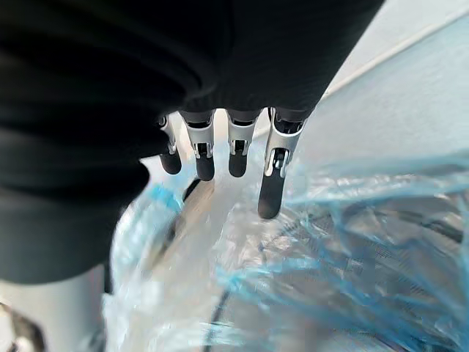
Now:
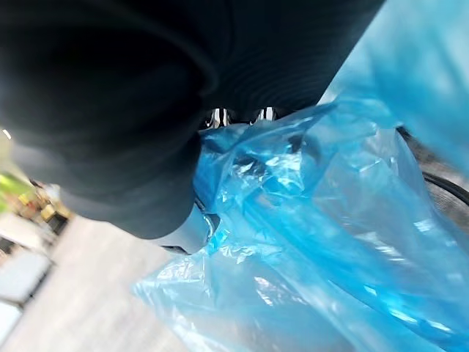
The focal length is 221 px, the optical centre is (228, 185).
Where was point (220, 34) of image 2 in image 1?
on the gripper
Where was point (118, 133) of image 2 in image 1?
on the gripper
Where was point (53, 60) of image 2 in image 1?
on the gripper
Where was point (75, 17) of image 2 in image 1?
on the gripper
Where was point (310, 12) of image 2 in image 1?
on the gripper
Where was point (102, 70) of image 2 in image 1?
on the gripper
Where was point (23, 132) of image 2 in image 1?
moved
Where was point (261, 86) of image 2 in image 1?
on the gripper
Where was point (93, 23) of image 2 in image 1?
on the gripper
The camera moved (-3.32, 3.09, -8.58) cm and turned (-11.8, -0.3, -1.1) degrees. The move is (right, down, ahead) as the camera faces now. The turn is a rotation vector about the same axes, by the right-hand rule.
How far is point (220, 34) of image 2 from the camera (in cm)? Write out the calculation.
Same point in image 1: it moves with the camera, so can't triangulate
Depth ≈ 5.1 cm
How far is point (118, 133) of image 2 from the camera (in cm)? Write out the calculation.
Same point in image 1: it moves with the camera, so can't triangulate
Depth ≈ 5.3 cm
